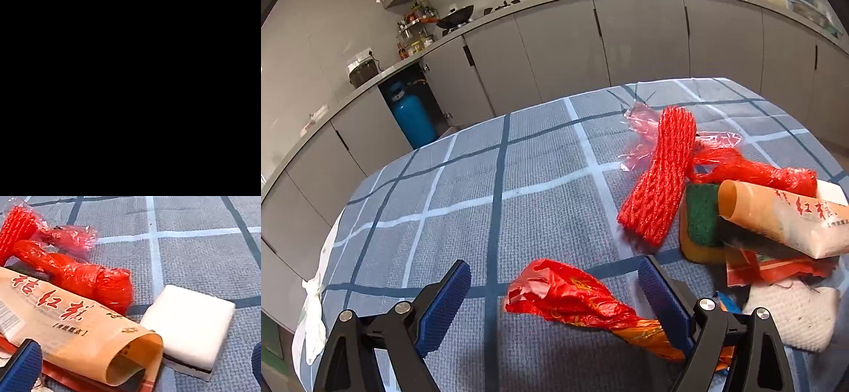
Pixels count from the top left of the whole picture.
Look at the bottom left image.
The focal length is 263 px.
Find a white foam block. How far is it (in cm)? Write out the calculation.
Location: (187, 325)
Edge pixels: (143, 314), (222, 343)
Span in the image = √((222 - 143)² + (343 - 314)²) = 84 px
True span ≈ 5.7 cm
Depth = focal length × true span / span in the image = 263 × 5.7 / 84 = 17.8 cm
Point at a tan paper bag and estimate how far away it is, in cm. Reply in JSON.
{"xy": [64, 321], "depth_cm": 15.2}
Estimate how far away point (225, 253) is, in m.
0.260
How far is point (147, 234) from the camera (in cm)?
29.9
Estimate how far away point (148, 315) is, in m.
0.180
